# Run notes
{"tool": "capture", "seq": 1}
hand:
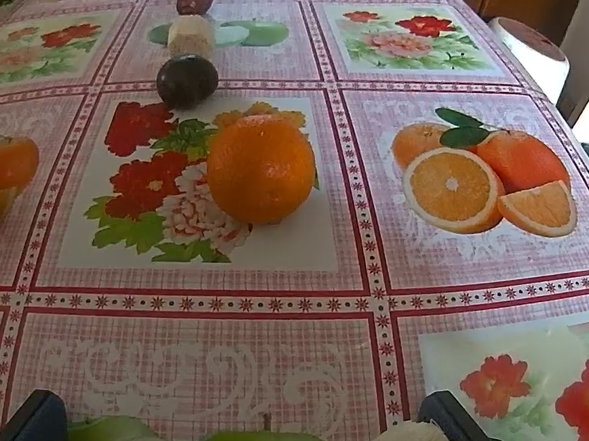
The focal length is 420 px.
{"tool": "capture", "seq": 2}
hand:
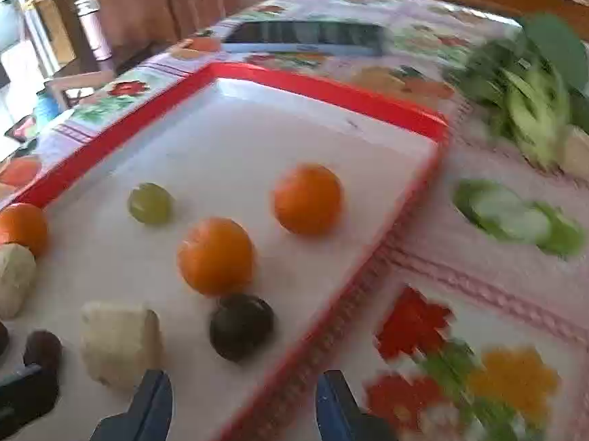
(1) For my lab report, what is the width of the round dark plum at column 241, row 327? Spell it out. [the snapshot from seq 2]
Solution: Three centimetres.
